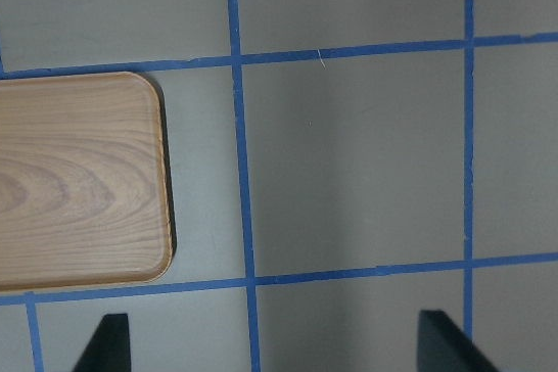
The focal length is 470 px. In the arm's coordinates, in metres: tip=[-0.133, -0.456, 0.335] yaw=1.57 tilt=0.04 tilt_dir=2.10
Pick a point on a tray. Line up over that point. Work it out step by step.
Tray: pixel (37, 177)
Where the gripper would land: (237, 177)
Gap right in the picture ≈ -0.212 m
Gap up in the picture ≈ 0.007 m
Picture right, in the arm's axes = (cos(yaw), sin(yaw)) = (cos(1.57), sin(1.57)) = (0.001, 1.000)
Picture up, in the arm's axes = (-sin(yaw), cos(yaw)) = (-1.000, 0.001)
Move = gap right × picture right + gap up × picture up = -0.212 × (0.001, 1.000) + 0.007 × (-1.000, 0.001) = (-0.007, -0.212) m
Goal = tip + move = (-0.133, -0.456) + (-0.007, -0.212) = (-0.140, -0.668) m
Distance to move = √((-0.007)² + (-0.212)²) = 0.212 m
Lined up before moving (within 0.02 m)? 0.212 ≥ 0.02, so no
